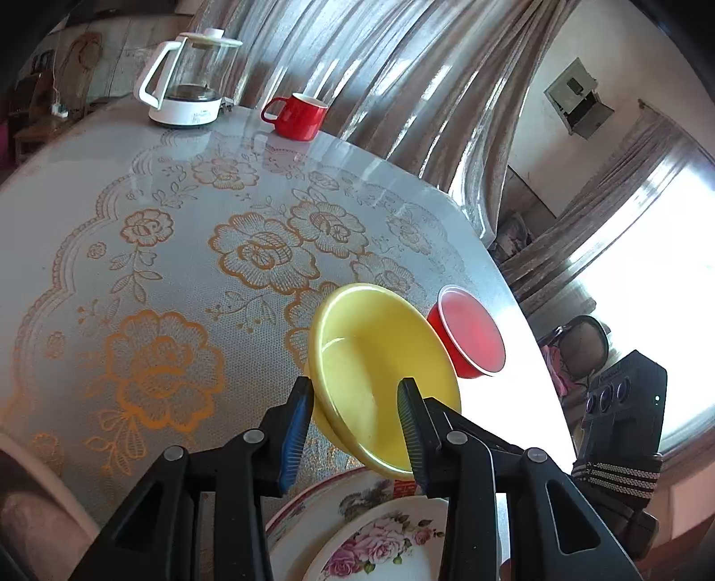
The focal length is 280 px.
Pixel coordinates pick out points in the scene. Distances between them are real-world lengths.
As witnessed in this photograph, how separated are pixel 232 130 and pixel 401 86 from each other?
4.569 ft

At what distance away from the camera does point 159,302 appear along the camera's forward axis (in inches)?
6.76

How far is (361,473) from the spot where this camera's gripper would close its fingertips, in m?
0.060

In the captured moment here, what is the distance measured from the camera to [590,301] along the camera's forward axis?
5.390ft

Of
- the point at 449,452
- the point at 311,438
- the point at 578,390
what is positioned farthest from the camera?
the point at 578,390

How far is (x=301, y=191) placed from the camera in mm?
355

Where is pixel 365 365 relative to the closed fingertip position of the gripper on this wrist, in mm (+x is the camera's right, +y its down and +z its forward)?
(7, 0, 47)

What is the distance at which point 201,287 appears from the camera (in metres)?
0.200

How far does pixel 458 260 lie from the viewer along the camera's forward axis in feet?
1.644

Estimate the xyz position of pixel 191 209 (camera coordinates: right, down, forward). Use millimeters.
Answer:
(-171, -108, 237)

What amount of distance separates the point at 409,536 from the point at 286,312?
207 millimetres

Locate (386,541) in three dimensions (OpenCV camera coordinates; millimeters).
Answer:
(21, 154, 137)

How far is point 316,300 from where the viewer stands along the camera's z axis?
25.7cm

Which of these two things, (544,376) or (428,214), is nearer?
(544,376)

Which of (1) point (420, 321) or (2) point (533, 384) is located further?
(2) point (533, 384)

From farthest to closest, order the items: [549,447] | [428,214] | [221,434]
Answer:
[428,214], [549,447], [221,434]

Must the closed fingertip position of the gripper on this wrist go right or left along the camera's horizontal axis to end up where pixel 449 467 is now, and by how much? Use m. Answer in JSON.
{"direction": "right", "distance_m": 0.027}

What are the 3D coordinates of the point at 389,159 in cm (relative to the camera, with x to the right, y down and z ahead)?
(20.7, -93.8, 149.4)

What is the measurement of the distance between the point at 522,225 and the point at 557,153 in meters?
0.836

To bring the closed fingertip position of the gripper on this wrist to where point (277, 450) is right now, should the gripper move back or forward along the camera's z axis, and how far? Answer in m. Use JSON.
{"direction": "back", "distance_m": 0.058}

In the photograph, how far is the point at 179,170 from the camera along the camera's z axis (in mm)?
256

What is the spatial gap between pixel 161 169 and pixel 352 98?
1494 mm

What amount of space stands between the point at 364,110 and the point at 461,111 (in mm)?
582

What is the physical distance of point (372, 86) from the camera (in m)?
1.173

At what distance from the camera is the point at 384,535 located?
13.9 cm
